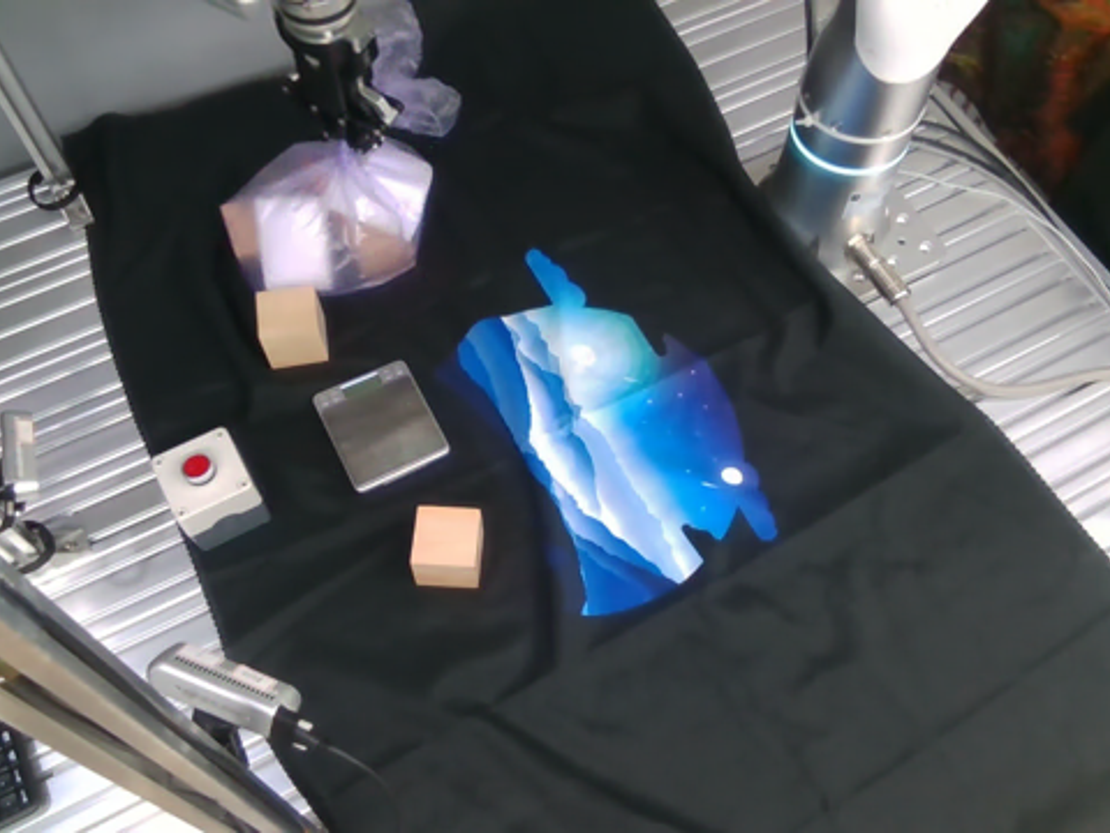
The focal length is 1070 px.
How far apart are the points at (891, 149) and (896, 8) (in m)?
0.19
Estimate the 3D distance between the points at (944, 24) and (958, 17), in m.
0.01
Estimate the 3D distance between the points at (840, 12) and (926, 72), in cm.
9.8
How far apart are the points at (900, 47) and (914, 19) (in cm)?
3.2
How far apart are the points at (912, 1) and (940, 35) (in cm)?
6.0
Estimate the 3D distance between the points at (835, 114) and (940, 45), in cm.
11.6
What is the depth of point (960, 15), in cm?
91.4
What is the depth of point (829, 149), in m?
1.07
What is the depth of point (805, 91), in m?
1.05
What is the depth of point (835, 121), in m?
1.03
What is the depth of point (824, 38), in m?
1.00
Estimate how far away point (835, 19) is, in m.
0.97
